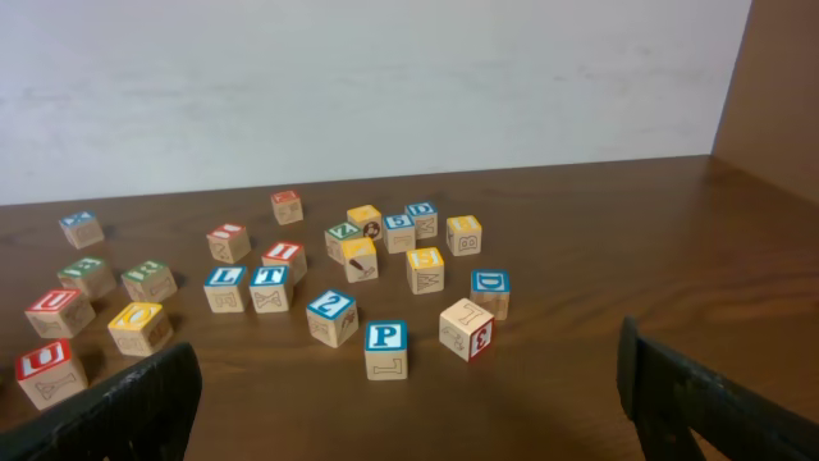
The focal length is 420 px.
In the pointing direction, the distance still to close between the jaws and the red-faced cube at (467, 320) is 0.182m.
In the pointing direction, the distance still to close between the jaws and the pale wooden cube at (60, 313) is 0.204m.
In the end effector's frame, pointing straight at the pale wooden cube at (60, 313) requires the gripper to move down.
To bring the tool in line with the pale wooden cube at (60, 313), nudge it left.
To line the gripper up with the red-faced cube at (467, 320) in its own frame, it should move 0.045m to the right and 0.120m down.
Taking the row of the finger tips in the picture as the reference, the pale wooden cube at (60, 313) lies above it.
